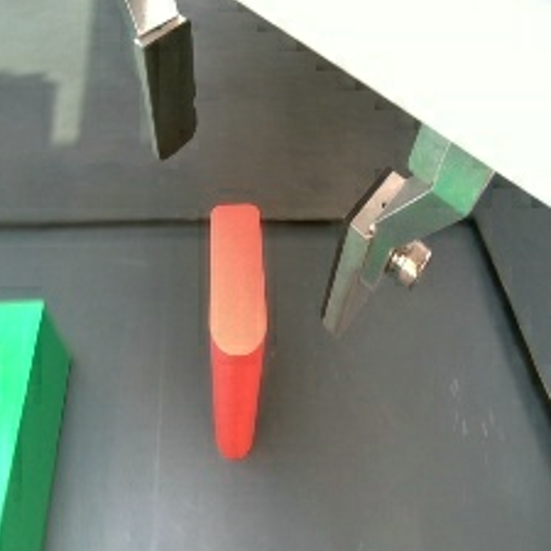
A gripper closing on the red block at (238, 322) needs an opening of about 0.9 inches.
